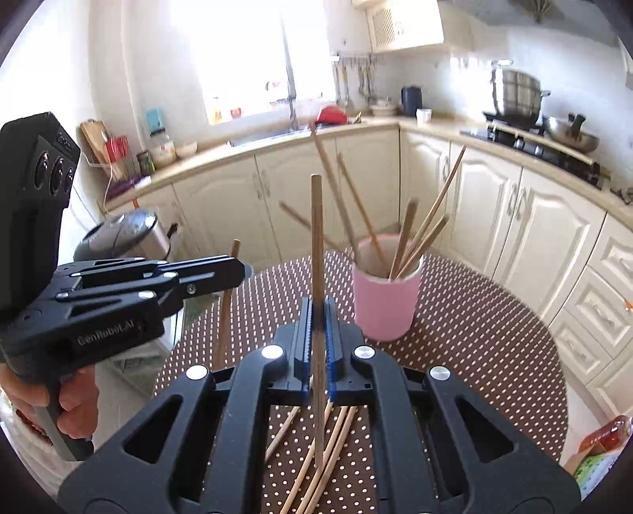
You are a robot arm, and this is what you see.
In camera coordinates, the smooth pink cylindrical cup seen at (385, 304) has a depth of 246 millimeters.
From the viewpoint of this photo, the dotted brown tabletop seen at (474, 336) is 257 millimeters away.
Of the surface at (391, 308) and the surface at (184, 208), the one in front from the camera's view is the surface at (391, 308).
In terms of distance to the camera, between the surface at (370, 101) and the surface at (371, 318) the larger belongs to the surface at (370, 101).
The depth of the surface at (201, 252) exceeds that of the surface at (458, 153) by 239 millimeters.
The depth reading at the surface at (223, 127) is 1399 millimeters.
